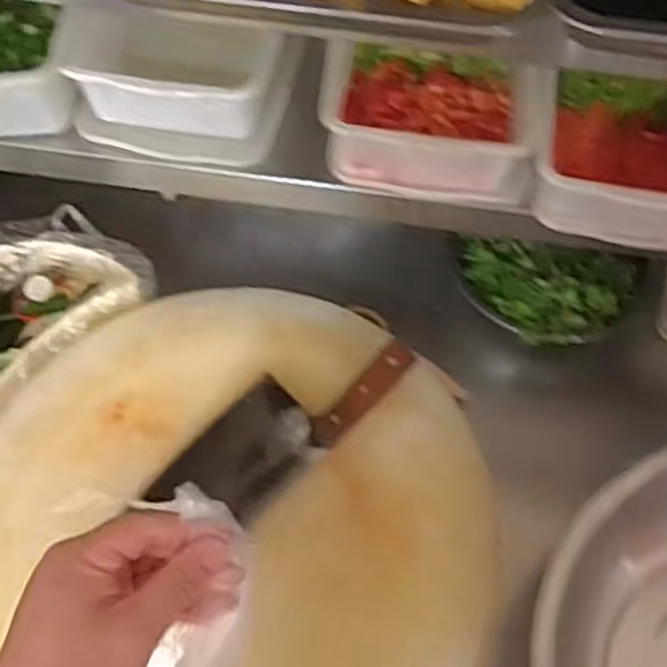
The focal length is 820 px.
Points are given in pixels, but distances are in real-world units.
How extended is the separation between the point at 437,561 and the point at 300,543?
11.8cm

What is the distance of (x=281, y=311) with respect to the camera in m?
0.82

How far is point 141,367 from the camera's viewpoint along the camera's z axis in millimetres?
811

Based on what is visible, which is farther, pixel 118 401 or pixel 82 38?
pixel 118 401

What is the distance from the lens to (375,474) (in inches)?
29.46

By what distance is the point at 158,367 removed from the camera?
0.81 meters

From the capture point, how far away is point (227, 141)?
2.538 ft

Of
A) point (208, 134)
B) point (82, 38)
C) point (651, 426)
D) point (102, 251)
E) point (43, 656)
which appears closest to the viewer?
point (43, 656)

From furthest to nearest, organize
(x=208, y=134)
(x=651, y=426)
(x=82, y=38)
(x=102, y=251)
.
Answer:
(x=651, y=426) → (x=102, y=251) → (x=208, y=134) → (x=82, y=38)

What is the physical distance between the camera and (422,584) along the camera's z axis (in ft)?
2.33

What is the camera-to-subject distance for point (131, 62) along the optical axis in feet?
2.44

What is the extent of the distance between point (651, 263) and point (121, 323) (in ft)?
1.81

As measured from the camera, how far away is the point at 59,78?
673 mm

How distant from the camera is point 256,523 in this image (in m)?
0.73

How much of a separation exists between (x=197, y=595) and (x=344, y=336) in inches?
14.55

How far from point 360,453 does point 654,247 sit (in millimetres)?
314

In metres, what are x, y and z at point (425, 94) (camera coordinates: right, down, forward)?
(0.078, -0.203, 0.674)

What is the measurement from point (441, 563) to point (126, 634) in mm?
341

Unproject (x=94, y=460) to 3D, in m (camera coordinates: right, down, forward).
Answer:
(-0.214, 0.112, 0.769)

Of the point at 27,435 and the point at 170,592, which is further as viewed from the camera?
the point at 27,435

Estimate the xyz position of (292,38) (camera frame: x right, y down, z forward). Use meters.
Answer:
(-0.038, -0.282, 0.759)

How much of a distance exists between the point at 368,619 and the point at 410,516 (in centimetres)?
9.0

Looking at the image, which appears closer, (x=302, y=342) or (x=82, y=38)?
(x=82, y=38)
